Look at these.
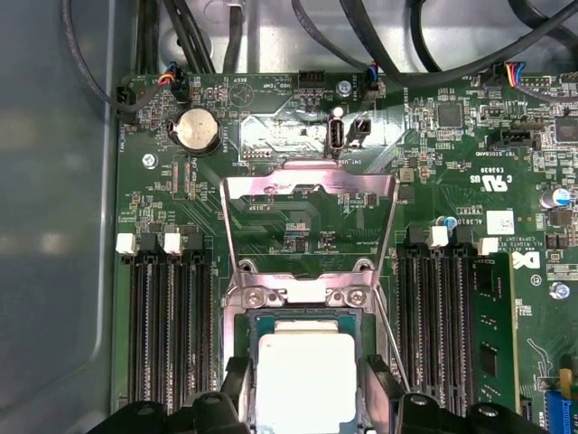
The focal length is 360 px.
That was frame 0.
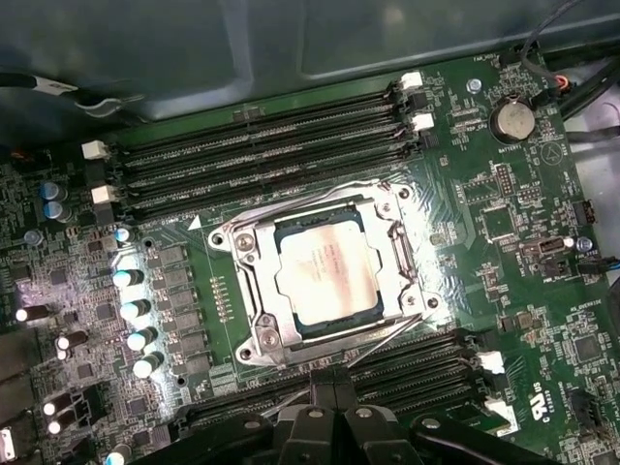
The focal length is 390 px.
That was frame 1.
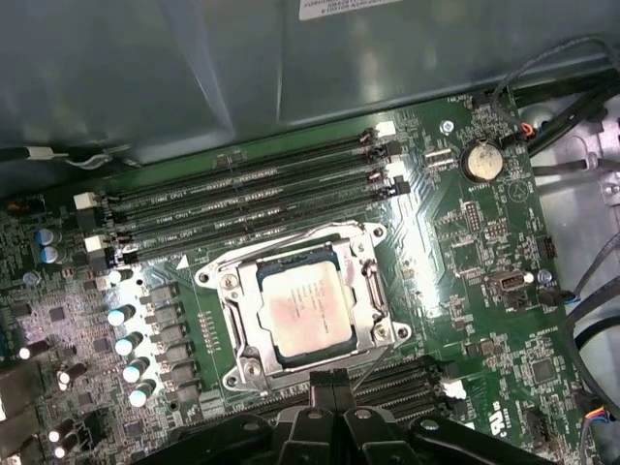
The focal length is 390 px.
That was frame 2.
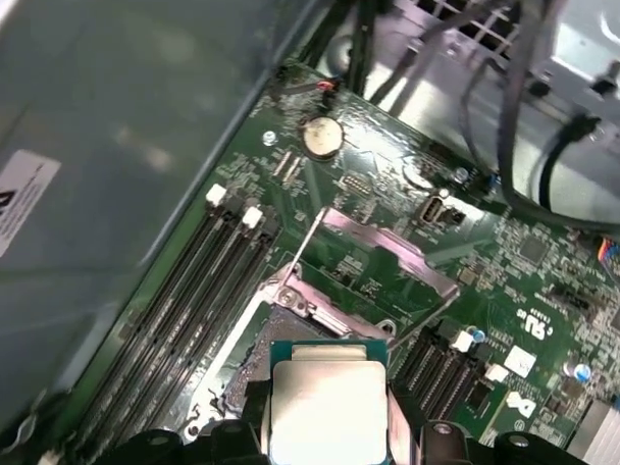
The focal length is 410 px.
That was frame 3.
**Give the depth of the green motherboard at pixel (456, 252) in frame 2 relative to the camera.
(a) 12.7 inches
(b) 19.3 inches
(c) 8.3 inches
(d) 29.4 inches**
c

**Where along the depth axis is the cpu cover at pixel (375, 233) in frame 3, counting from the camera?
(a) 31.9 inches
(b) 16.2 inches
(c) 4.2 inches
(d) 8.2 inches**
d

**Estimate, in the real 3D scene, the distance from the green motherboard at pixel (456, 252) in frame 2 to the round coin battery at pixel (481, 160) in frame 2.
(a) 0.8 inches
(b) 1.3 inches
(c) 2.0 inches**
c

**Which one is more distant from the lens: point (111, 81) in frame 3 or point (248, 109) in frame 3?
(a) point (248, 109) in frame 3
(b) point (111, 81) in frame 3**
a

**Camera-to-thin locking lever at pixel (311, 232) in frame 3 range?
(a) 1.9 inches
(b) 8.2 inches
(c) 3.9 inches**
b

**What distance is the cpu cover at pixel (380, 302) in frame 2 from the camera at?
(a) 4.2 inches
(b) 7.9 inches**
b

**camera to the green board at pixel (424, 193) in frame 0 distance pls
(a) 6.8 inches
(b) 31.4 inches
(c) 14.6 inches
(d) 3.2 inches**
a

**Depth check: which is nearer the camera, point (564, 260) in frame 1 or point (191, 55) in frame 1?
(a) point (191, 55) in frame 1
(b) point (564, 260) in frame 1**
a

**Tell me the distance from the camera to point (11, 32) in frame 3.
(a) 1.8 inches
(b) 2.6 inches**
b

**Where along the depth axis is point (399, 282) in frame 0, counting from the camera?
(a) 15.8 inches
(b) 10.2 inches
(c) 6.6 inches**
c

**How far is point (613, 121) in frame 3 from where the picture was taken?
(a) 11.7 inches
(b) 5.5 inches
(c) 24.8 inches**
b

